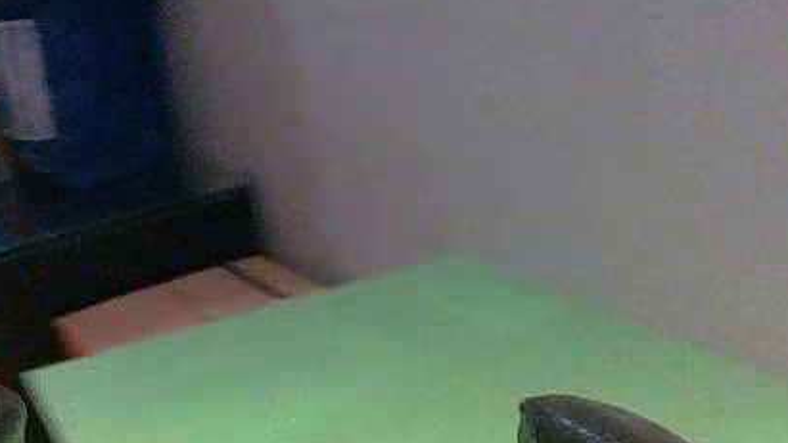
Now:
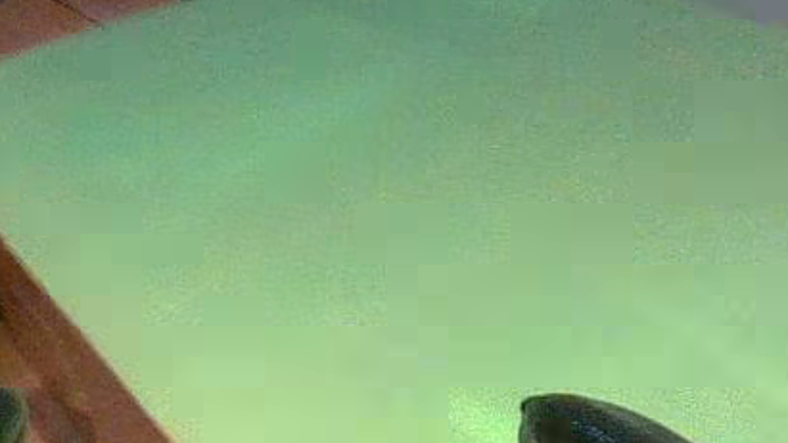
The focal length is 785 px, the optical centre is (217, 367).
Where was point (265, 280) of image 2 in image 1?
out of view
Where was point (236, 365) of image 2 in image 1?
out of view
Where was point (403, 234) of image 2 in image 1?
out of view
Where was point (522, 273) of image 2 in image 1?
out of view
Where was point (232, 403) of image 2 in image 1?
out of view
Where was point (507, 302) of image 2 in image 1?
out of view
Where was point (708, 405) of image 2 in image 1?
out of view
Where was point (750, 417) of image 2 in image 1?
out of view
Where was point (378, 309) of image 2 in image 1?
out of view
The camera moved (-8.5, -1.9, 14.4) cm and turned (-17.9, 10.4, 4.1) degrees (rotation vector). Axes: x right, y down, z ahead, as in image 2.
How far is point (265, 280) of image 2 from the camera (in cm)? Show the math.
Same point in image 1: out of view, so can't triangulate
Depth by eye ≈ 33.6 cm
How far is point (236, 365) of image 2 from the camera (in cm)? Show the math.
Same point in image 1: out of view, so can't triangulate
Depth by eye ≈ 30.4 cm
